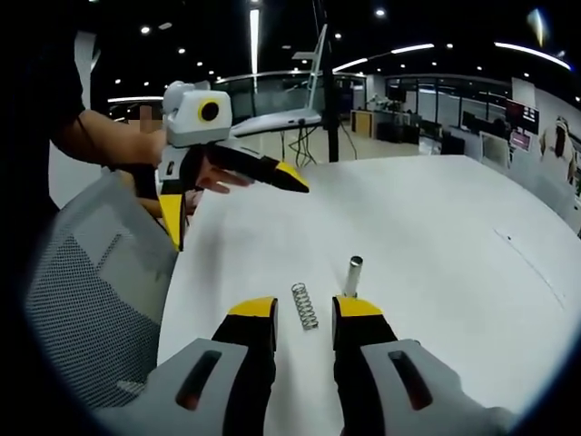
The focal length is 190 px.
<question>How far back from the lens is the spot at pixel (314, 169)? In metres, please.</question>
<answer>0.543 meters</answer>
<question>Which is farther out, the spot at pixel (279, 205) or the spot at pixel (349, 81)?</question>
<answer>the spot at pixel (349, 81)</answer>
<question>is the spot at pixel (164, 260) further away than 0.1 meters from cam
(Y/N)</question>
<answer>Y</answer>
